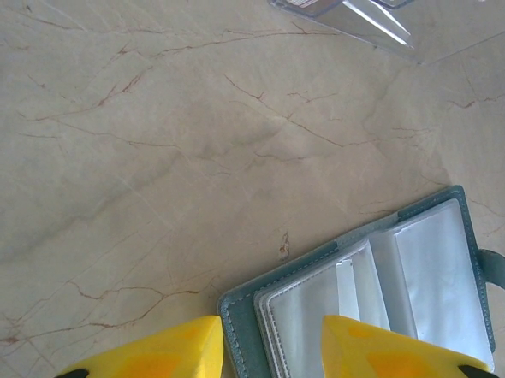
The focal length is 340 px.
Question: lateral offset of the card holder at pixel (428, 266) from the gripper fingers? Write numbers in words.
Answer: Right: eight centimetres

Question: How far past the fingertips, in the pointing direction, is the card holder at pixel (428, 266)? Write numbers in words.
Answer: Seven centimetres

